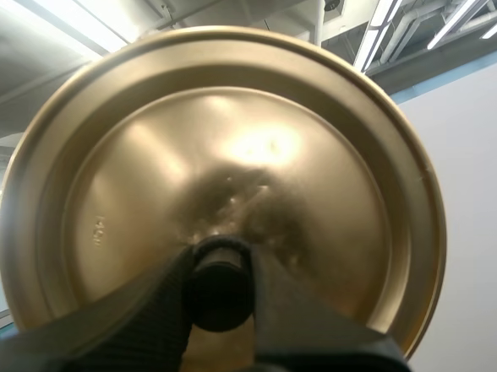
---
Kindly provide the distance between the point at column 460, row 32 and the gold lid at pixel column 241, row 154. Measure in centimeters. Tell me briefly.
I get 469.2 cm.

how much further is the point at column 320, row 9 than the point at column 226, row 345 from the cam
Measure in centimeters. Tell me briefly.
Depth difference is 271.4 cm.

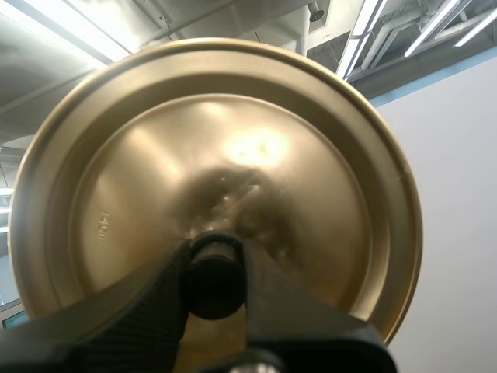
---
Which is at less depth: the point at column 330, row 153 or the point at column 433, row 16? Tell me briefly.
The point at column 330, row 153 sits closer.

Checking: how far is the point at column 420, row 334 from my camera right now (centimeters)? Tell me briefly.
Maybe 43.3 cm.

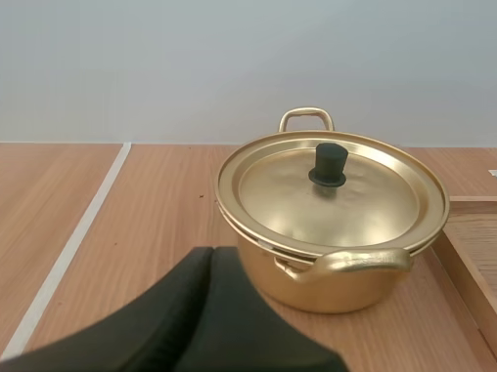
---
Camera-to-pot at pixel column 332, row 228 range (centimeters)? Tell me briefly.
Approximately 24.8 cm.

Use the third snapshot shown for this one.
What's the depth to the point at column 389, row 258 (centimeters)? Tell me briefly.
Estimated at 19.6 cm.

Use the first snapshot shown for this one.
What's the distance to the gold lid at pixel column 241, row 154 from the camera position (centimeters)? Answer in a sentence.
The gold lid at pixel column 241, row 154 sits about 12.9 cm away.

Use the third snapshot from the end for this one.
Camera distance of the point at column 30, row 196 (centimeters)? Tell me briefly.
Its depth is about 12.7 cm.

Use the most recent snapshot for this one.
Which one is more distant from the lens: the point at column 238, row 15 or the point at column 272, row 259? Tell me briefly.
The more distant is the point at column 238, row 15.

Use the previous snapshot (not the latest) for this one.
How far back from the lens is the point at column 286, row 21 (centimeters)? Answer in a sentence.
The camera is 285.6 cm from the point at column 286, row 21.

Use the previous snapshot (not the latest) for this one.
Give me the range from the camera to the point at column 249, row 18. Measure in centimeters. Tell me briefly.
It's roughly 237.2 cm from the lens.

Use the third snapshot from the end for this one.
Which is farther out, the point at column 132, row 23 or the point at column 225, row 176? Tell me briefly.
Looks like the point at column 132, row 23.

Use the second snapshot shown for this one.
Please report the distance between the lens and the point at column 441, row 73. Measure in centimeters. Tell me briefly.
Maybe 403.5 cm.

